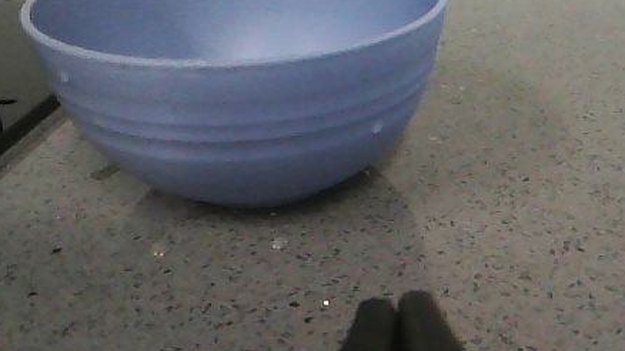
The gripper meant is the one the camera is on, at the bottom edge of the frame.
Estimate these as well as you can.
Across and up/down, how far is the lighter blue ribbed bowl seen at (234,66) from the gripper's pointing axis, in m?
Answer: left: 0.045 m, then up: 0.027 m
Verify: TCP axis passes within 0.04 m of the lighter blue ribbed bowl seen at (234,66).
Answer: no
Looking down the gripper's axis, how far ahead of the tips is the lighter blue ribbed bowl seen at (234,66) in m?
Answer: 0.092 m
